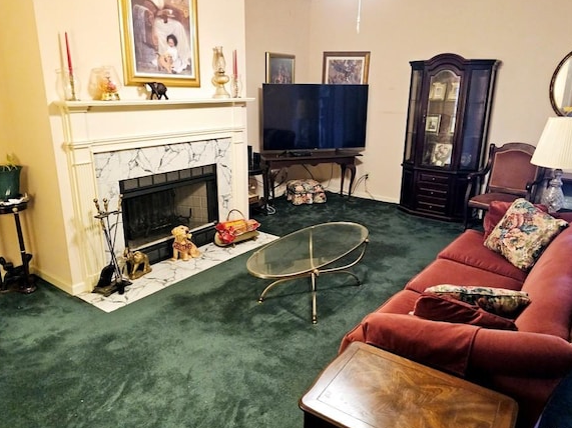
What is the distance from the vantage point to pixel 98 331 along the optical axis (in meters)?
2.74

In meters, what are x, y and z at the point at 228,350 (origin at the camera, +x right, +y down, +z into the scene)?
(-0.35, 0.84, 2.56)

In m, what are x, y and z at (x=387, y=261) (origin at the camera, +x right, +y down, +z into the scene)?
(0.95, 0.44, 3.87)

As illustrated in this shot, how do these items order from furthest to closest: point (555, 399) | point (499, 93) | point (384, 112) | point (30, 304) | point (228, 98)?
1. point (384, 112)
2. point (499, 93)
3. point (228, 98)
4. point (30, 304)
5. point (555, 399)

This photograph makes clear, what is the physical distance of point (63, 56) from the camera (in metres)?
2.84

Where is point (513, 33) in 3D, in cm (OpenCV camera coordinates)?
(251, -199, 451)

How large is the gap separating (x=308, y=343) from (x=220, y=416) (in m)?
0.76

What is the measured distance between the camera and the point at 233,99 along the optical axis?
403 cm

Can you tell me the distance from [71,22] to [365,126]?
12.7 feet

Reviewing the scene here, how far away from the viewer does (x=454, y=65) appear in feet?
15.2

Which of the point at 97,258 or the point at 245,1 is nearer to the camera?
the point at 97,258

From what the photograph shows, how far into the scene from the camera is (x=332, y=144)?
5623 millimetres

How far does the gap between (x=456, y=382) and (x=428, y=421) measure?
218 mm

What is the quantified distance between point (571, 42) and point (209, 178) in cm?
397

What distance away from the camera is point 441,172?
194 inches

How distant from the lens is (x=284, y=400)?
215 cm

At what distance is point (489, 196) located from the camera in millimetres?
4445

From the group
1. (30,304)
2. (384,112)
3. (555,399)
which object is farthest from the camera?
(384,112)

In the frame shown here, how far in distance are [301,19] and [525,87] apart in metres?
3.04

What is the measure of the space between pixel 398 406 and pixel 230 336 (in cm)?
160

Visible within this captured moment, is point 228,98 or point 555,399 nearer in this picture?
point 555,399

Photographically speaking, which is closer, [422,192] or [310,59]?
[422,192]

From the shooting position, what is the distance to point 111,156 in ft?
10.6
